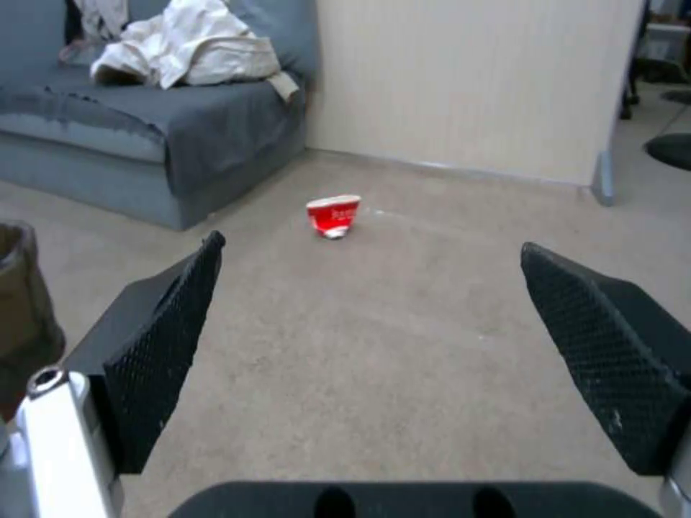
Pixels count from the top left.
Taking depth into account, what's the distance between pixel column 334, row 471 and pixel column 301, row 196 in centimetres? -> 85.5 centimeters
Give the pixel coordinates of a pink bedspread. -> not in the image
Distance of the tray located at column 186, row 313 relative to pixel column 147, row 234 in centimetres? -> not in view
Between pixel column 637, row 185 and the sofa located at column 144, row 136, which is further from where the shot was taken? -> pixel column 637, row 185
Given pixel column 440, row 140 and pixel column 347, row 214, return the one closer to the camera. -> pixel column 347, row 214
